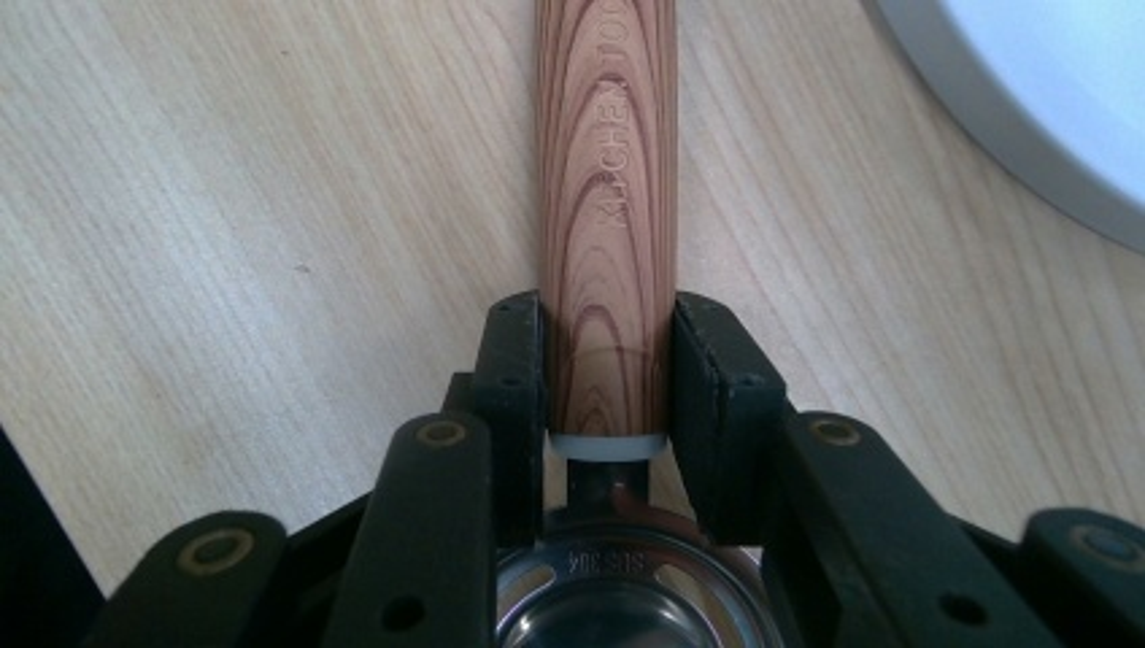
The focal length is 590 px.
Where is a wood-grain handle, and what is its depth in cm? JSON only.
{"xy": [606, 79], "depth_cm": 8.1}
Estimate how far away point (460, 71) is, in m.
0.107
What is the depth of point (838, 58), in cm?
10.8
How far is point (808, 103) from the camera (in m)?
0.108
